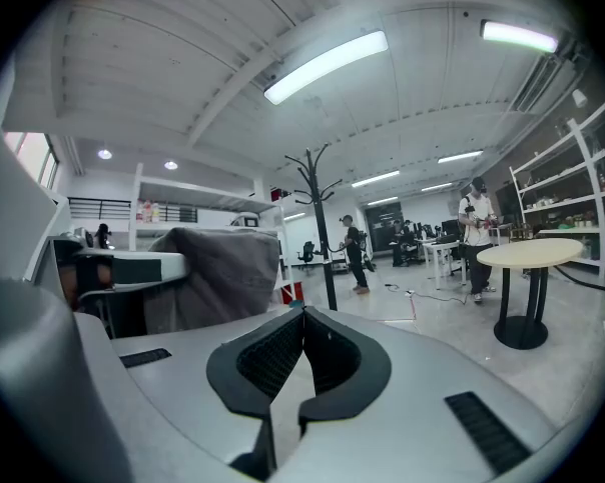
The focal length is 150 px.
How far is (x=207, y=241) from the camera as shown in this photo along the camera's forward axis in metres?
0.140

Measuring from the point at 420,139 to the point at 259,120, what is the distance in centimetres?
299.2

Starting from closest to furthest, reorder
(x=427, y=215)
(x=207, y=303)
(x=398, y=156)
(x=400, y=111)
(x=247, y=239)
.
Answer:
(x=207, y=303) → (x=247, y=239) → (x=400, y=111) → (x=398, y=156) → (x=427, y=215)

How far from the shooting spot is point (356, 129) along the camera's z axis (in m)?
2.026

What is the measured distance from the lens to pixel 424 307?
1685 mm

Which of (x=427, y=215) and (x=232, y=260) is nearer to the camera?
(x=232, y=260)

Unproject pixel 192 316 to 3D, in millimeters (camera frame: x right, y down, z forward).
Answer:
(-111, 78, 126)

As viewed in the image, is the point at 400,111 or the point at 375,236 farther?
the point at 375,236

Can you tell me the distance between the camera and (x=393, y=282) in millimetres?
3057

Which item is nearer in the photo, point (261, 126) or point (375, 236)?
point (261, 126)

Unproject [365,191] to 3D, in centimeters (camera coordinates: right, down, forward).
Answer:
(219.7, -174.8, 487.9)

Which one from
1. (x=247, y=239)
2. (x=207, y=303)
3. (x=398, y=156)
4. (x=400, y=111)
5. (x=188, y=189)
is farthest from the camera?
(x=398, y=156)

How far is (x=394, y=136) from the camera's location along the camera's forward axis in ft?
7.037

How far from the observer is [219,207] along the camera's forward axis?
2.003m

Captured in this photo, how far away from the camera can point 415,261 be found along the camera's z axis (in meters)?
4.236

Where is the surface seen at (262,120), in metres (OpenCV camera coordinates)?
(-0.545, -1.649, 1.670)

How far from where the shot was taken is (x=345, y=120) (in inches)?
71.81

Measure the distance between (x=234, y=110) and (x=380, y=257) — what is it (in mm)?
5578

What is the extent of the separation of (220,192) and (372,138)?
2.445 meters

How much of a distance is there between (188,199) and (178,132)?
1048mm

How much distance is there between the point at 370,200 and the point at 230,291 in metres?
5.548

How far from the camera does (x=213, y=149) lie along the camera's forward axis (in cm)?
192.6

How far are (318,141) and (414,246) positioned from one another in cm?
410.4
